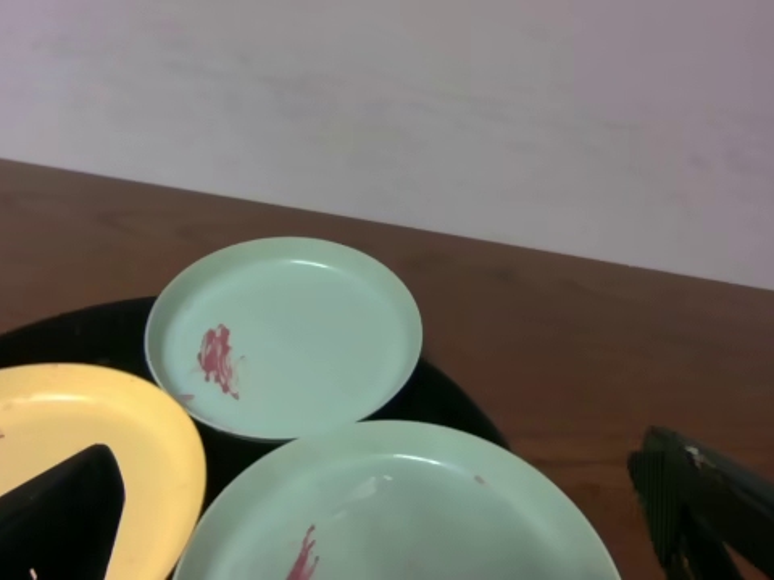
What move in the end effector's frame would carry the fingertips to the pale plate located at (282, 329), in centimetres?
left by 6 cm, down by 11 cm and forward by 26 cm
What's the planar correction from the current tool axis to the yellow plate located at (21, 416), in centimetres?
left by 19 cm and down by 12 cm
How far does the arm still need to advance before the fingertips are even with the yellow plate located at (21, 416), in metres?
0.16 m
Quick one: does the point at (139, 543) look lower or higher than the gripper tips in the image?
lower
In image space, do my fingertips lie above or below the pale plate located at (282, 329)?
below
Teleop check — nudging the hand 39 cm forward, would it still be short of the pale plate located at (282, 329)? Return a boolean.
false
